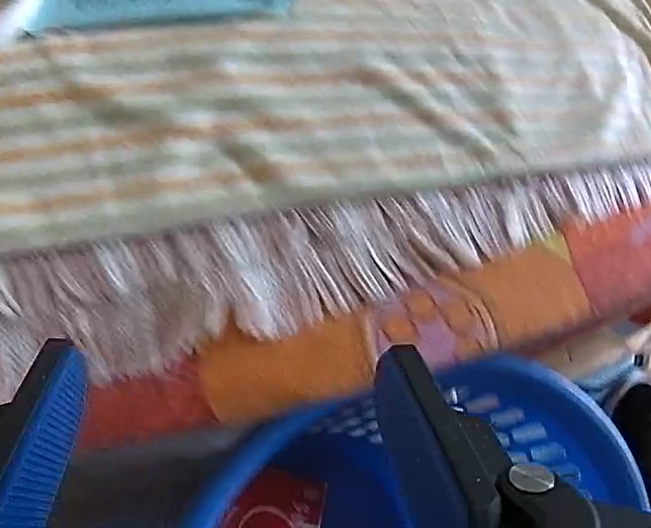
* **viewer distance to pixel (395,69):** 0.24 meters
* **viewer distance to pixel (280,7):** 0.22 meters
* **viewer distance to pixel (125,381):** 0.17 meters
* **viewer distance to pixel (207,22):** 0.21 meters
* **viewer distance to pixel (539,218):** 0.25 meters
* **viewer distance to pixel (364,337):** 0.21 meters
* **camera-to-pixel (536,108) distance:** 0.26 meters
